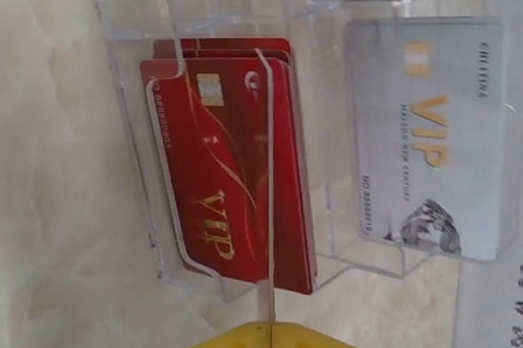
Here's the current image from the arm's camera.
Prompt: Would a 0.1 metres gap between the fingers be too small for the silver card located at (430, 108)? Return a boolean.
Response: false

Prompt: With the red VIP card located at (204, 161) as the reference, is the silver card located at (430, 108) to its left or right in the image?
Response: right

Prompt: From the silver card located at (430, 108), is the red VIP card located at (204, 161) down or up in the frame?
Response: down

